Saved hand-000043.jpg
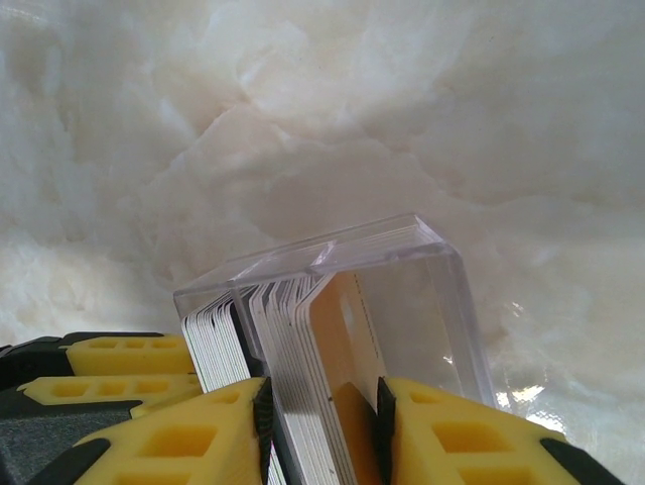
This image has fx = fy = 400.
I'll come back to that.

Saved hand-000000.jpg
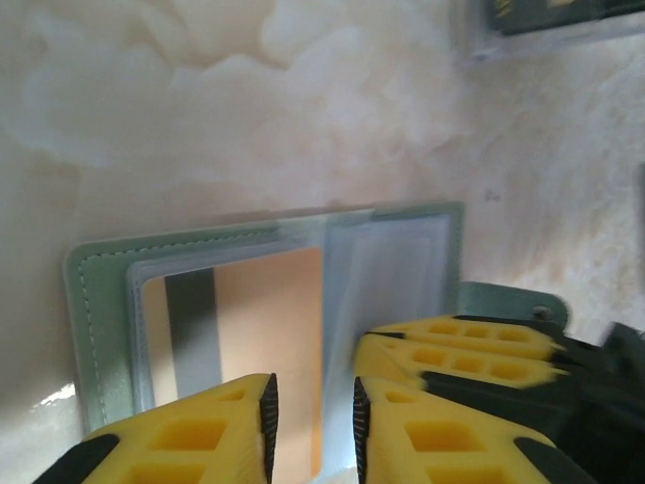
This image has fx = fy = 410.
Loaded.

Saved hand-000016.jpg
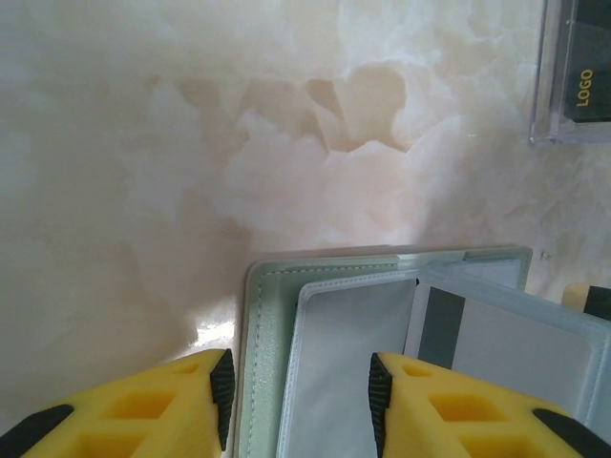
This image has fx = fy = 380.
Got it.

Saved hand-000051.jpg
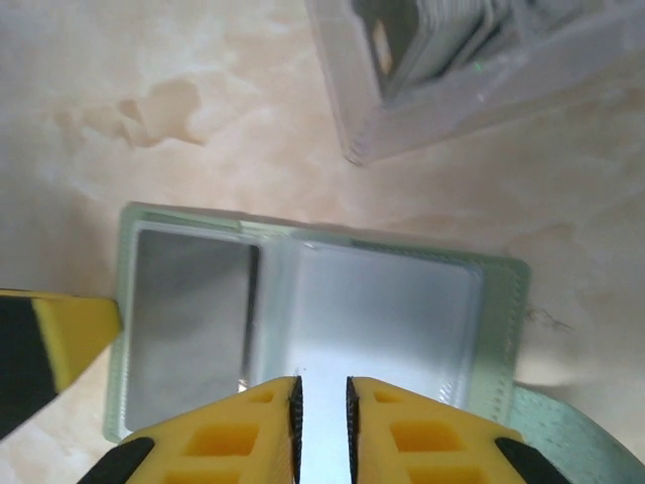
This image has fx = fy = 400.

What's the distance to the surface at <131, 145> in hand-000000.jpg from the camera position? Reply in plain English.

The surface at <131, 145> in hand-000000.jpg sits 10 cm from the camera.

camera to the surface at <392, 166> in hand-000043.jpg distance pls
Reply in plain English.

In camera coordinates, the surface at <392, 166> in hand-000043.jpg has a depth of 14 cm.

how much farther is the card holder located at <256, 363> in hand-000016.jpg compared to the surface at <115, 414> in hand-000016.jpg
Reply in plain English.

How much farther the card holder located at <256, 363> in hand-000016.jpg is than the surface at <115, 414> in hand-000016.jpg from the camera: 5 cm.

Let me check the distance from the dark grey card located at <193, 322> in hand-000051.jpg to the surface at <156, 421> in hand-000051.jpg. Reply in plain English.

Straight-line distance, the dark grey card located at <193, 322> in hand-000051.jpg to the surface at <156, 421> in hand-000051.jpg: 5 cm.

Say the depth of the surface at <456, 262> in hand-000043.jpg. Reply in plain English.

The z-distance from the camera to the surface at <456, 262> in hand-000043.jpg is 14 cm.

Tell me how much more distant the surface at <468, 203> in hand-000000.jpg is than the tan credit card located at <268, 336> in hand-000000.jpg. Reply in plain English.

The surface at <468, 203> in hand-000000.jpg sits deeper in the scene than the tan credit card located at <268, 336> in hand-000000.jpg, by 8 cm.

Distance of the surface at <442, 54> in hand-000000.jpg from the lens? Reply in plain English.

Along the camera's viewing axis, the surface at <442, 54> in hand-000000.jpg is 17 cm out.

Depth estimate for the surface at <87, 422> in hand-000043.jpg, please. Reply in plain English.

Looking through the camera, the surface at <87, 422> in hand-000043.jpg is about 11 cm away.

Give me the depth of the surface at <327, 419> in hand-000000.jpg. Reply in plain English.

The depth of the surface at <327, 419> in hand-000000.jpg is 15 cm.

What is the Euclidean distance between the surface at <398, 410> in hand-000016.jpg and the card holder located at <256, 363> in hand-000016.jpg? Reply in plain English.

distance from the surface at <398, 410> in hand-000016.jpg to the card holder located at <256, 363> in hand-000016.jpg is roughly 5 cm

